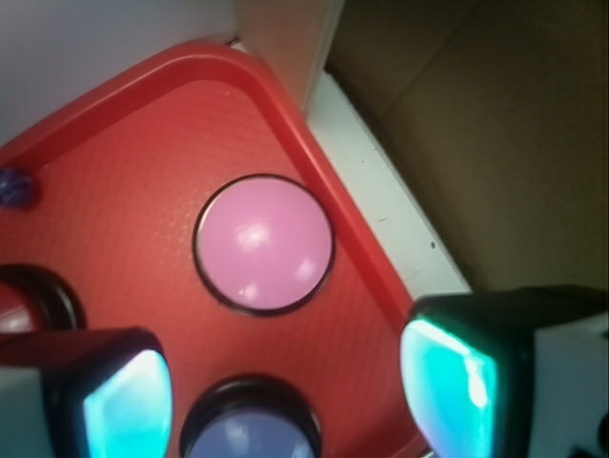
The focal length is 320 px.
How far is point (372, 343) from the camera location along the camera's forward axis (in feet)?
0.669

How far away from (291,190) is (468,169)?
0.102 metres

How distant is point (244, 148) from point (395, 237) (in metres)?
0.116

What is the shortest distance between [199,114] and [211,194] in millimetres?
54

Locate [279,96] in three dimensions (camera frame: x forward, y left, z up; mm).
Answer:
(192, 6, 84)

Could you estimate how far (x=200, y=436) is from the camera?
0.161 m

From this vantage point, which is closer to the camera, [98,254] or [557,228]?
[557,228]

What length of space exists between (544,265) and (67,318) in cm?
27.7

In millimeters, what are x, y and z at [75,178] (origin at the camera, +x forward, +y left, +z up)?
(192, 135, 34)

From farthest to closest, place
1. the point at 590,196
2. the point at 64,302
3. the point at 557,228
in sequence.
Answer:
the point at 64,302 → the point at 557,228 → the point at 590,196

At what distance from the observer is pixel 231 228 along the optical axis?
167mm

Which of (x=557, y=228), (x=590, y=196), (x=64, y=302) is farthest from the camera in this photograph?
(x=64, y=302)

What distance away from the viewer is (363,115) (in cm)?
21.7

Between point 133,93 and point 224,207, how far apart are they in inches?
3.96

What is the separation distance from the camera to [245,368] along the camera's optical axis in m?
0.194

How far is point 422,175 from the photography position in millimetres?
207

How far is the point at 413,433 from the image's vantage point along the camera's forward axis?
199 millimetres

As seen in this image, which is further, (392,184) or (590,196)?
(392,184)

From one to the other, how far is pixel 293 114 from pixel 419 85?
0.246 ft

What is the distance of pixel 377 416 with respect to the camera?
20.1 centimetres

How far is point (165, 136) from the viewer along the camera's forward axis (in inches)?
7.88

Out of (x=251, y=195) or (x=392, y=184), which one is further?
(x=392, y=184)

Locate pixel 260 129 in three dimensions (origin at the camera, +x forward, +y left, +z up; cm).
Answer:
(20.7, 1.9, 6.9)
